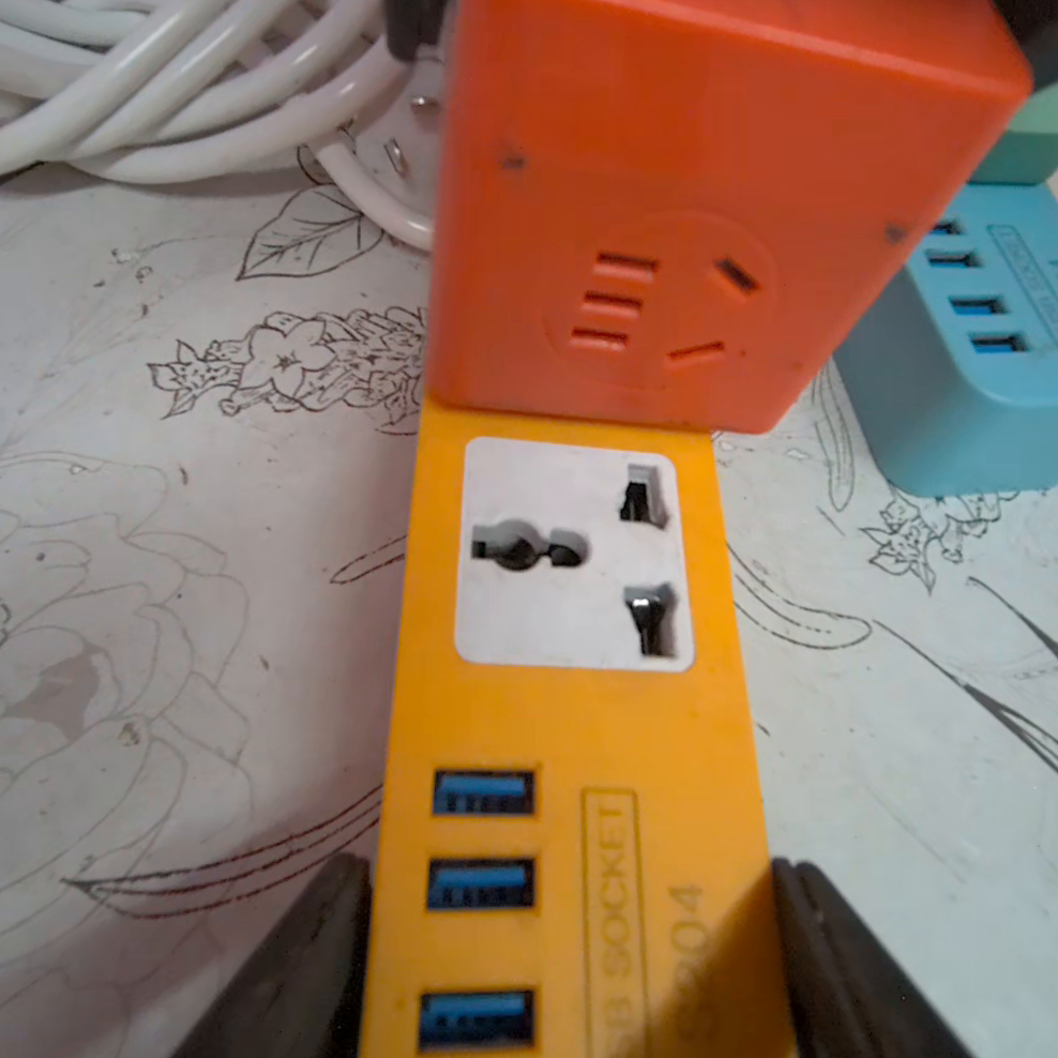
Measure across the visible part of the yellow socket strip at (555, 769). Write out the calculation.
Real size ≈ 4.4 cm
Edge pixels: (386, 769), (757, 769)
Size in pixels = 757 - 386 = 371 px
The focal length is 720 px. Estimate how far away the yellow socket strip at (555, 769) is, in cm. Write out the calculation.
Distance = focal length × real size / size in pixels = 720 × 4.4 / 371 = 8.5 cm
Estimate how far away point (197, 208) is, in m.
0.166
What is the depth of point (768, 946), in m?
0.080
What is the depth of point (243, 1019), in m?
0.072
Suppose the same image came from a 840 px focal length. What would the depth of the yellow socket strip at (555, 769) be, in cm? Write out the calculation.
Distance = focal length × real size / size in pixels = 840 × 4.4 / 371 = 10.0 cm
